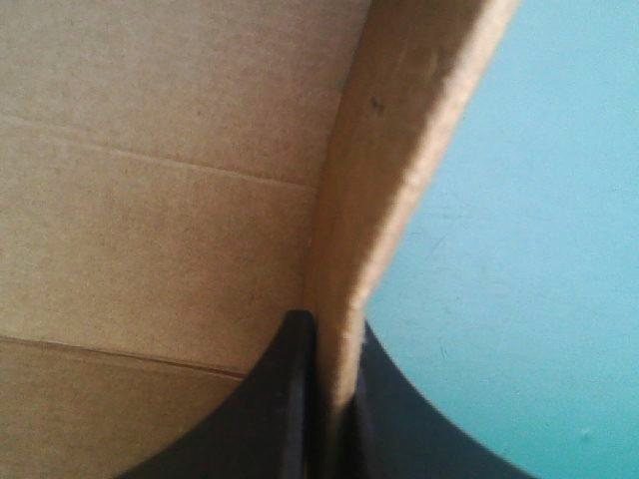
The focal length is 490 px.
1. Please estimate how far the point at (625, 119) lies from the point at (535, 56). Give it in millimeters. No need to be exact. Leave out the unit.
45
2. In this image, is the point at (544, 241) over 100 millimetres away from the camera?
yes
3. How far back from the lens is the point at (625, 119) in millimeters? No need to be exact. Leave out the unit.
193
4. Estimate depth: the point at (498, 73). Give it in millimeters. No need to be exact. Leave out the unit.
186
